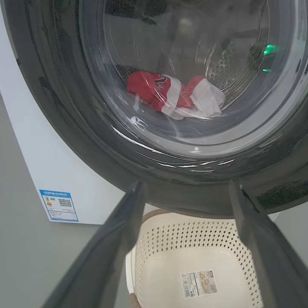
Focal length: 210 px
Give me the range from the camera to pixel (36, 234). (in cm) Digits only.
55.9
How much is the distance from pixel (149, 53) to pixel (165, 272), in cm? Digits only.
45.2
For pixel (149, 53) and the washing machine near (49, 162), whose distance to the camera is larger?
washing machine near (49, 162)
What distance separates pixel (125, 27) from the washing machine near (49, 162), in cm? Digits only.
27.9
At what distance from the camera does pixel (215, 71) appear, in cm? Digits only.
36.9
Is pixel (19, 113) farther from the camera than pixel (87, 66), or is it the other way around?
pixel (19, 113)
